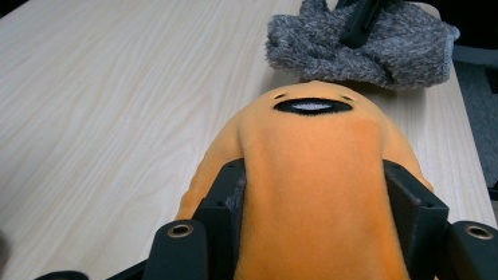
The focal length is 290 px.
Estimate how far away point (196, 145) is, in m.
0.247
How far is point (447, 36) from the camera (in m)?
0.232
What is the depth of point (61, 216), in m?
0.212
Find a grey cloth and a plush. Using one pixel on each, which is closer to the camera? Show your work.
Grey cloth: at (402, 60), depth: about 22.9 cm
Plush: at (321, 271), depth: about 7.6 cm
Depths: 7.6 < 22.9
Answer: plush
